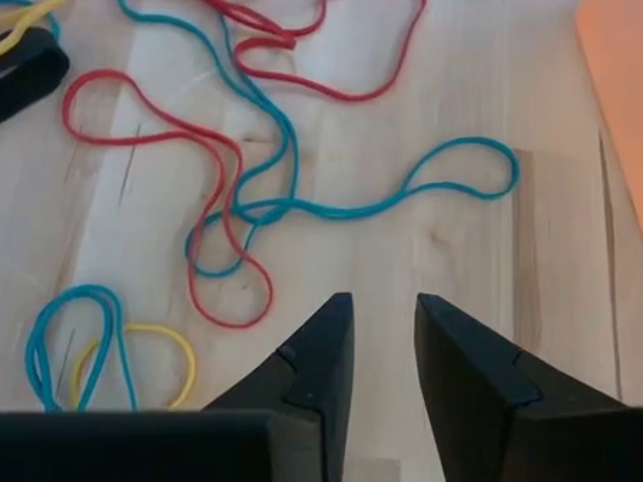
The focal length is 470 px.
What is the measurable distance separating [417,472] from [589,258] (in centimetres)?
11.6

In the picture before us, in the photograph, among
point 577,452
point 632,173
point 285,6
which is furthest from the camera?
point 285,6

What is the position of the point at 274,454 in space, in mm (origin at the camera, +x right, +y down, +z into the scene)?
(-3, 16, 35)

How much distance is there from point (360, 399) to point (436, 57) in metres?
0.160

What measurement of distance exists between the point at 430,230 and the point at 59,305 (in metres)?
0.149

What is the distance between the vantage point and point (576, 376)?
7.22 inches

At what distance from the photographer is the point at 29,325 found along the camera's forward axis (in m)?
0.182

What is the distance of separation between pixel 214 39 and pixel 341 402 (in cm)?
19.6

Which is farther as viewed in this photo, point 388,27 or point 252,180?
point 388,27

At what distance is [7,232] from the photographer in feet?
0.628

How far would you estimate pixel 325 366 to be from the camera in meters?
0.069

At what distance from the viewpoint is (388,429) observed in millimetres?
176

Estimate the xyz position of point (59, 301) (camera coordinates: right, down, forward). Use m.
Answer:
(-0.099, 0.023, 0.183)

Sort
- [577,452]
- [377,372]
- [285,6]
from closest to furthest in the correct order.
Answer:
[577,452], [377,372], [285,6]

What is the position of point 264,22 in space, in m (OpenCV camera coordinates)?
(-0.027, -0.103, 0.220)

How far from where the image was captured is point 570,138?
0.695 ft

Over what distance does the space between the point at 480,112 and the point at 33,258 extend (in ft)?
0.655

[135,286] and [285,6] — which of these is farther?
[285,6]

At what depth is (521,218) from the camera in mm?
200

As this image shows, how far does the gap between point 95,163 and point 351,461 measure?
15.8cm

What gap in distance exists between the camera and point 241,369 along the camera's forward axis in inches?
7.11

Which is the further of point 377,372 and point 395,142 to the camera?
point 395,142

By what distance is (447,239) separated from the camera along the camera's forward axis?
7.75 inches
